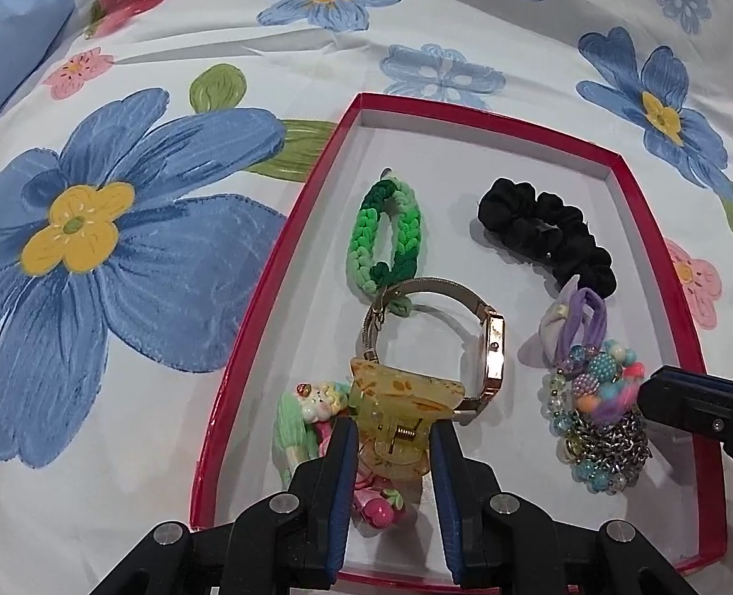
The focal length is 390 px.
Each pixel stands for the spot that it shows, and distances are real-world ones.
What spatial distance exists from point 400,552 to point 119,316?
156mm

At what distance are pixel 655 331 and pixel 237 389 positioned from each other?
21.8 cm

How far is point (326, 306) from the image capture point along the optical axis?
17.3 centimetres

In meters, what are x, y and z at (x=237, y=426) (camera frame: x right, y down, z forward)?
(-0.048, 0.046, 0.132)

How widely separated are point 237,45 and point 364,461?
35.2 centimetres

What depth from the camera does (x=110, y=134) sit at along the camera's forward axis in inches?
8.95

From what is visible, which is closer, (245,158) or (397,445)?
(397,445)

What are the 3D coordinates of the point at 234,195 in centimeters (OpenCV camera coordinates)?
(-7.3, -5.7, 20.1)

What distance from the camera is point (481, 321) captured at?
0.161 metres

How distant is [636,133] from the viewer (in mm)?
311

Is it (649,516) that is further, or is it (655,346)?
(655,346)

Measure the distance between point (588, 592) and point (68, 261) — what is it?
0.256m

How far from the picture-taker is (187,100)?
0.832 feet

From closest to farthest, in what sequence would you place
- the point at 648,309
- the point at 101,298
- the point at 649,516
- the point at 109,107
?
the point at 649,516, the point at 101,298, the point at 648,309, the point at 109,107

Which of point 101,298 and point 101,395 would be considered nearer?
point 101,395

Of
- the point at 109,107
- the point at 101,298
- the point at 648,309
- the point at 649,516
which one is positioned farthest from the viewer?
the point at 109,107

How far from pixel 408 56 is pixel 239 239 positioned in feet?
0.793

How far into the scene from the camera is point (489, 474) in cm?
8.4

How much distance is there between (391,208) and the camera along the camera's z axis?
0.683 ft

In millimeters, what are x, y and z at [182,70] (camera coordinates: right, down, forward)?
(-164, -203, 273)

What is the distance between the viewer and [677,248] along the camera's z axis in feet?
0.740

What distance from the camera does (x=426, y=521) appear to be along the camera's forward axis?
4.88 inches

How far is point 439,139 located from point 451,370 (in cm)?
18.1
